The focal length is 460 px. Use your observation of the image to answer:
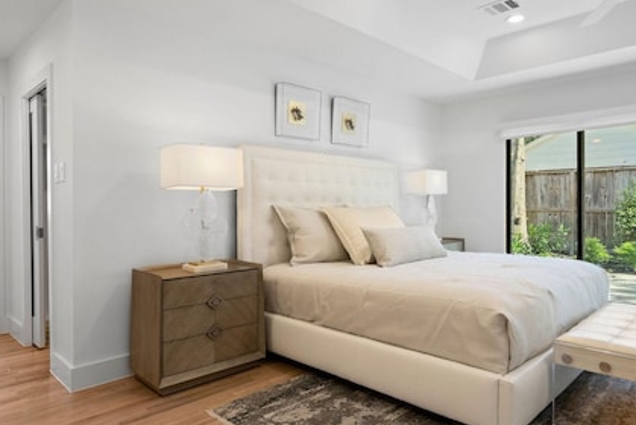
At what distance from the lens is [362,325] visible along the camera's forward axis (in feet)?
8.49

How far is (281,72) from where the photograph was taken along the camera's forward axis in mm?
3914

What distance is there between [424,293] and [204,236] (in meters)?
1.52

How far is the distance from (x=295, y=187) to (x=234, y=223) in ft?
2.00

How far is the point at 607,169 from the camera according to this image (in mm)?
4544

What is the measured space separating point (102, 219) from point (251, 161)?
1132mm

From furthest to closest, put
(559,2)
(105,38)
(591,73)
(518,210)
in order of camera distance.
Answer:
1. (518,210)
2. (591,73)
3. (559,2)
4. (105,38)

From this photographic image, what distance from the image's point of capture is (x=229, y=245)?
3.52 metres

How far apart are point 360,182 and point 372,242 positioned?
1.15 metres

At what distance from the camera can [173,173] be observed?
2779 mm

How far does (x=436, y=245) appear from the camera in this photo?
3.76 m

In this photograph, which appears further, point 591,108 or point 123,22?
point 591,108

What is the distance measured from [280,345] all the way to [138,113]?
180cm

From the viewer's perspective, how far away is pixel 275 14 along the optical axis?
3.10m

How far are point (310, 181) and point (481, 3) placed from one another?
1958mm

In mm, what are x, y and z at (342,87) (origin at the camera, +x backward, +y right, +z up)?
(-4418, 242, 1225)

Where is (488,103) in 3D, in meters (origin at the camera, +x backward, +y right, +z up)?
(-5.33, 2.03, 1.29)

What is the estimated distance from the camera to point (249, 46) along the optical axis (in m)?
3.68

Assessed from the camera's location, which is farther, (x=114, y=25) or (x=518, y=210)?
(x=518, y=210)

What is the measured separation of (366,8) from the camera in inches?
133

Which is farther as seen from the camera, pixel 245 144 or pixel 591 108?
pixel 591 108

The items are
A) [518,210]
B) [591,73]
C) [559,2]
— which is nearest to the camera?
[559,2]

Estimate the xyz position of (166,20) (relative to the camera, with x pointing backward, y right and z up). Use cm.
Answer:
(-316, -104, 133)
